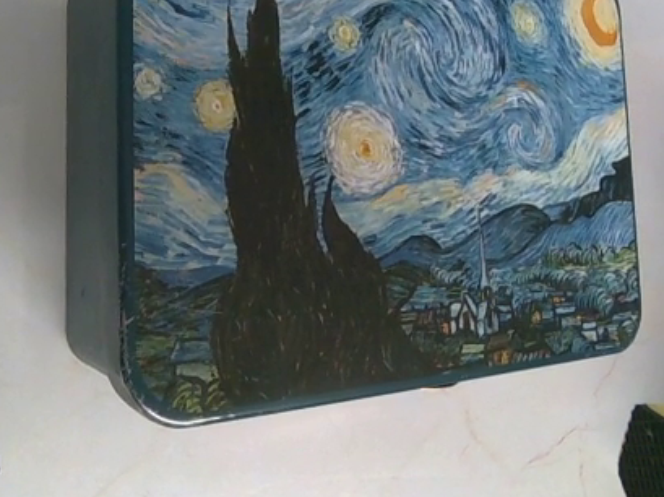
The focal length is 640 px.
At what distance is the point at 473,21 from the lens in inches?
7.18

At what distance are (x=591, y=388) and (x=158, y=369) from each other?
0.256m

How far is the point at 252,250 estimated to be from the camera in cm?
14.3

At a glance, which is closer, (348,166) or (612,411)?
(348,166)

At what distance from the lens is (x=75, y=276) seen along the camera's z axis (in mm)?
177

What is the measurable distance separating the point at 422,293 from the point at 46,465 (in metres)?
0.121

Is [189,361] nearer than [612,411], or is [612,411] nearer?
[189,361]

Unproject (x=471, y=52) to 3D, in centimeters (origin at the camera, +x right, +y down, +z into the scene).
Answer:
(4.0, -5.6, 18.2)

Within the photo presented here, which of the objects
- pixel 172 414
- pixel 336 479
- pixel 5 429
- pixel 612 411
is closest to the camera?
pixel 172 414

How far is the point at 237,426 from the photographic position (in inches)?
8.68

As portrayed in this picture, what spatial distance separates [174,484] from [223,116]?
12.8cm

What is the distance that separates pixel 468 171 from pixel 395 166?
0.085 ft

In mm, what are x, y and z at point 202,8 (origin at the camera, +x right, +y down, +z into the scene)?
(-29, -53, 137)

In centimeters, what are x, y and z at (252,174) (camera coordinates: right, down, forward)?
(-1.8, -1.7, 14.3)

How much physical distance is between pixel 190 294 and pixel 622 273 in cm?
15.0

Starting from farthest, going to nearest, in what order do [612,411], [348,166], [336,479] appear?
[612,411]
[336,479]
[348,166]

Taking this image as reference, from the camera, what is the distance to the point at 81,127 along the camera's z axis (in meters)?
0.165

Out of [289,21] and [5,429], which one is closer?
[289,21]

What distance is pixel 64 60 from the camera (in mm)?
191

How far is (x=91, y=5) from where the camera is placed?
15.3 cm

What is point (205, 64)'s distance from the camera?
138 millimetres

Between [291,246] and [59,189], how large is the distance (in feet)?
0.283

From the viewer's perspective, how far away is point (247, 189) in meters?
0.143
